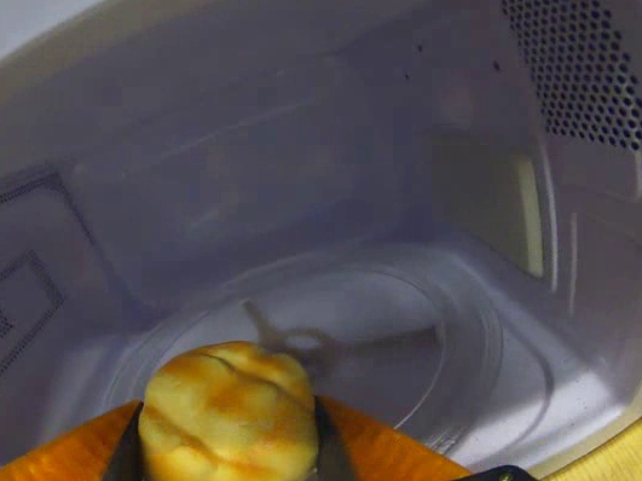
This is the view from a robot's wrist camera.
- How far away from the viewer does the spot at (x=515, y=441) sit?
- Approximately 12.8 cm.
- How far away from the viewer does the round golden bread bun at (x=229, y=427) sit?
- Approximately 9.9 cm.
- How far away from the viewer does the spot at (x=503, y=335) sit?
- Approximately 18.2 cm.
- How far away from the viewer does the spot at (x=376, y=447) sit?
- Approximately 9.7 cm.
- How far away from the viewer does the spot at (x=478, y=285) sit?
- Approximately 22.2 cm.
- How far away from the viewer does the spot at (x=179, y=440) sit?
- Approximately 9.5 cm.
